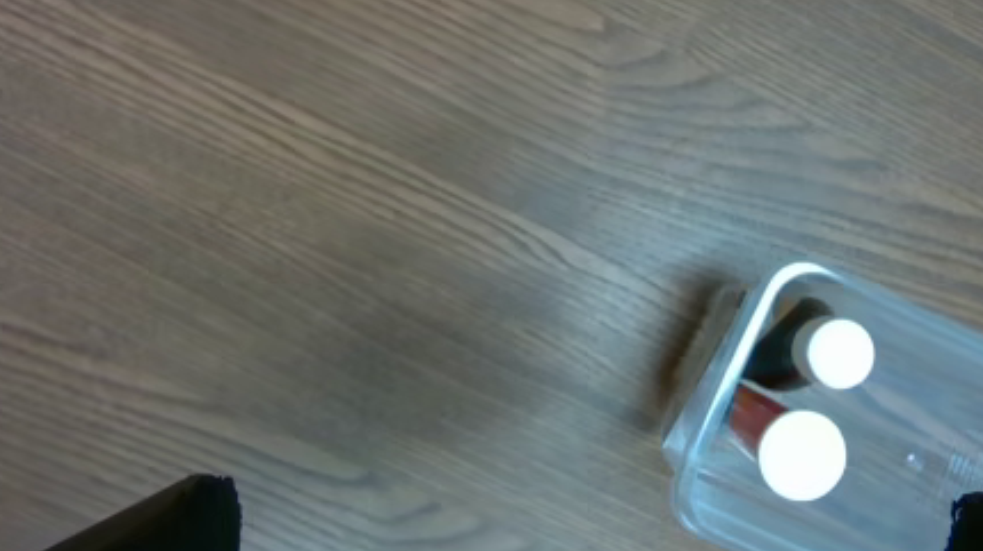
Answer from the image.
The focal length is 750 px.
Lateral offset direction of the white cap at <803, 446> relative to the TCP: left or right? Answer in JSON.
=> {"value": "right"}
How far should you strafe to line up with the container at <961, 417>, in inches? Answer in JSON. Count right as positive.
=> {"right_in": 8.7}
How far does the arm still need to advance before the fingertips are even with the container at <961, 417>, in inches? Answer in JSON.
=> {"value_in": 11.1}
